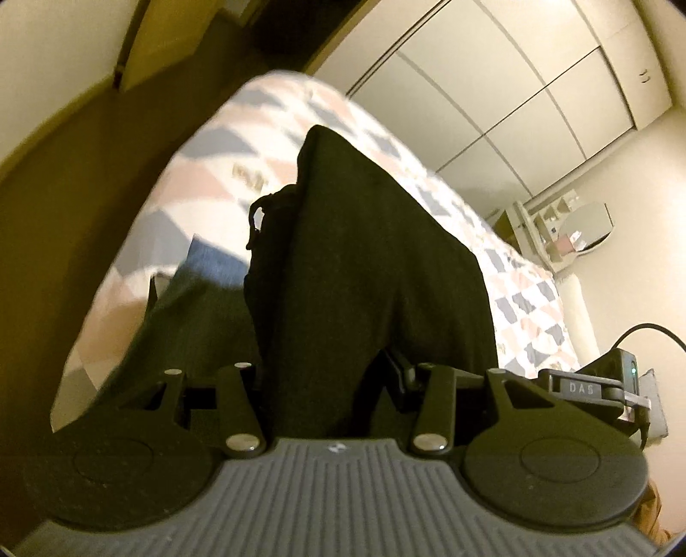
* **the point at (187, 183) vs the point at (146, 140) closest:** the point at (187, 183)
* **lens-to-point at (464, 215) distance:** 122.6 cm
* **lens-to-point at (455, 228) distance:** 108.3 cm
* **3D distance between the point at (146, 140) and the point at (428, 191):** 124.8 cm
